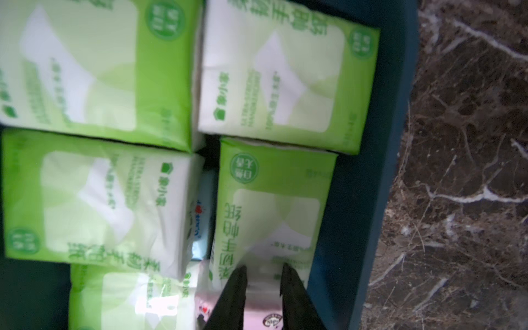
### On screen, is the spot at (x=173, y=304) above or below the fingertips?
In the image, the spot at (x=173, y=304) is below the fingertips.

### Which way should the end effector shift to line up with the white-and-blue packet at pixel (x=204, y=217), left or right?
The answer is left.

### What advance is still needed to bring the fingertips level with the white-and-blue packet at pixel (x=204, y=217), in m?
0.018 m ahead.

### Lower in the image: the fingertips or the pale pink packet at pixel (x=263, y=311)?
In the image, the pale pink packet at pixel (x=263, y=311) appears lower than the fingertips.

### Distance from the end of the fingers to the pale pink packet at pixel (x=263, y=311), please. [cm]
It measures 1.8 cm.

